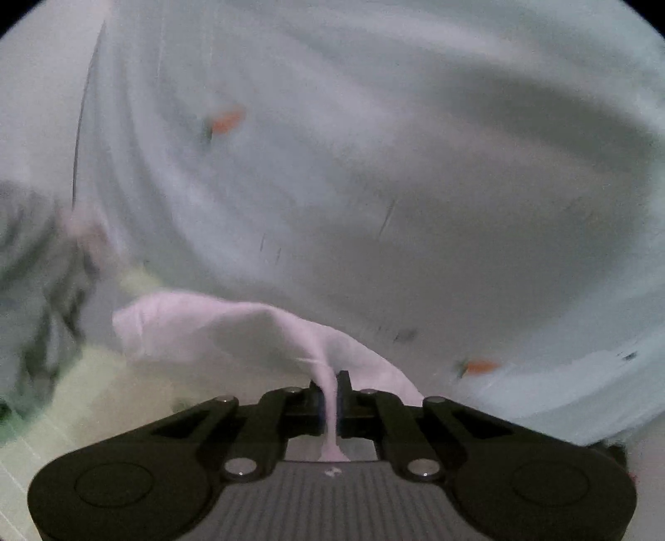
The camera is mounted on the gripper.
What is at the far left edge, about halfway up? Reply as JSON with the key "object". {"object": "crumpled grey fabric"}
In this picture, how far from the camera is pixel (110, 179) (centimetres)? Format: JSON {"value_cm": 48.2}
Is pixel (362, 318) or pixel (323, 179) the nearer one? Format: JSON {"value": "pixel (323, 179)"}
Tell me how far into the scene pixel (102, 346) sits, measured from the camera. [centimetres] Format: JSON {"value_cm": 33.0}
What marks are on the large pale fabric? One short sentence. It has a few small orange shapes with dark green ends, like carrots, and some thin dark marks.
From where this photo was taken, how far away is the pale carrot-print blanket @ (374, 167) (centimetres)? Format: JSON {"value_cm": 31.5}
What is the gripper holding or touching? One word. Cloth
